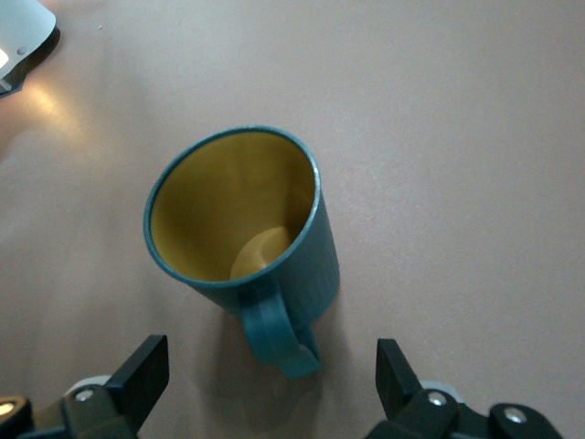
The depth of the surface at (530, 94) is 266 millimetres.
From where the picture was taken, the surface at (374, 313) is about 211 millimetres away.
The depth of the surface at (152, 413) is 210 millimetres.
